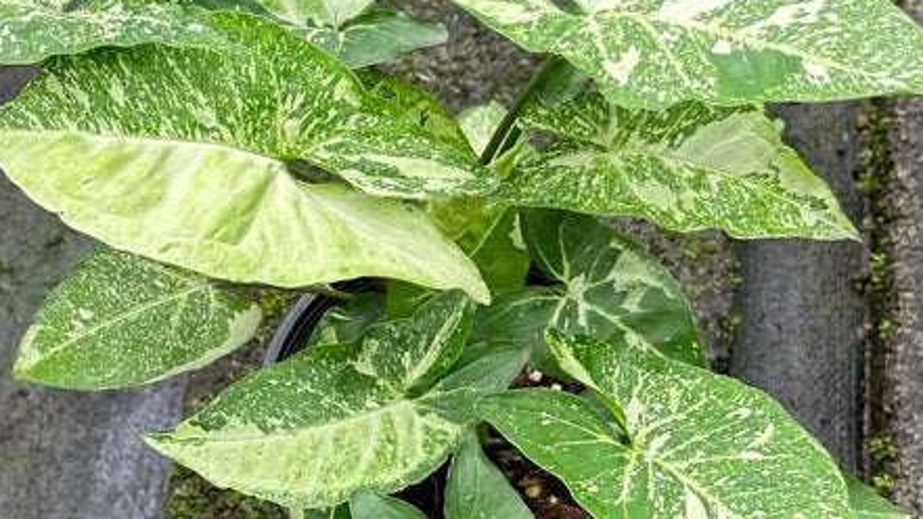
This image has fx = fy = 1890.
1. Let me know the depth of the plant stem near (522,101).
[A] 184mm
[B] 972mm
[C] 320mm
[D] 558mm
D
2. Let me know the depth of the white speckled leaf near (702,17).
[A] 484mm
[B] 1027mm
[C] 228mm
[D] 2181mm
A
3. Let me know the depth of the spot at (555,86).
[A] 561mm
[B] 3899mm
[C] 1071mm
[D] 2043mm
A
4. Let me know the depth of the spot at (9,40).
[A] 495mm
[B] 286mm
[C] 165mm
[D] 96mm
A
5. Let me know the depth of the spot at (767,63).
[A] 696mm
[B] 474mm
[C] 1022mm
B
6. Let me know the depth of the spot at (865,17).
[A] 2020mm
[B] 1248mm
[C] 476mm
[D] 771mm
C
